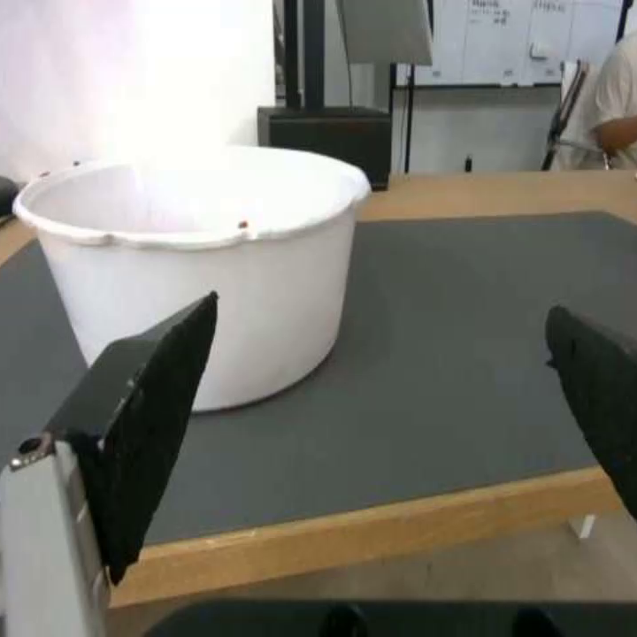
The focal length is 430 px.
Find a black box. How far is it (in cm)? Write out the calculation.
Position in the image: (355, 135)
Endpoints: (264, 146), (390, 149)
Apparent size = sqrt((390 - 264)^2 + (149 - 146)^2) = 126 px
True size: about 20.8 cm
Depth = focal length * true size / apparent size = 430 * 20.8 / 126 = 71.0 cm
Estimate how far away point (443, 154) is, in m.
3.29
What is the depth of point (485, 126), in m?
3.27
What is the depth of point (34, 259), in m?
0.47
